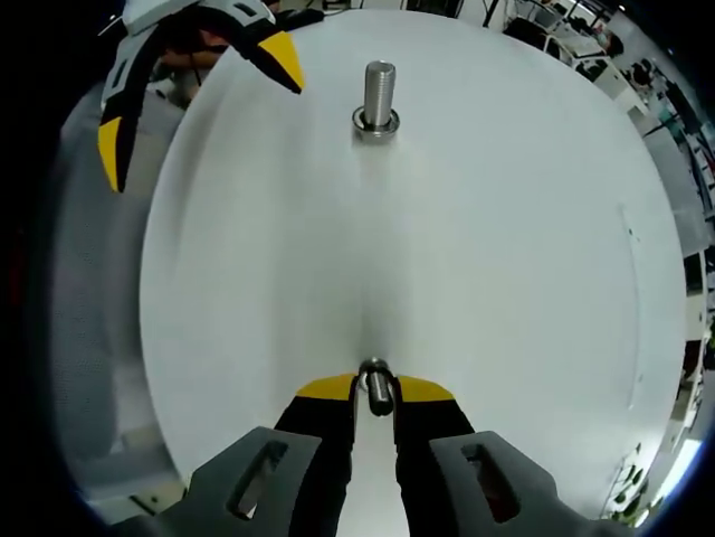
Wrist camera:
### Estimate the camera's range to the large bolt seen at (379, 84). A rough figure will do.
About 4in

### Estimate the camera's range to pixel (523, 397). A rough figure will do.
About 5in

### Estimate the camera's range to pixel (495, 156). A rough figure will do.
About 7in

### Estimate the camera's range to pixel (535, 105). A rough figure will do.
About 7in

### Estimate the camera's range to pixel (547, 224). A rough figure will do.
About 6in

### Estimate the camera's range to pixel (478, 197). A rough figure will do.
About 6in

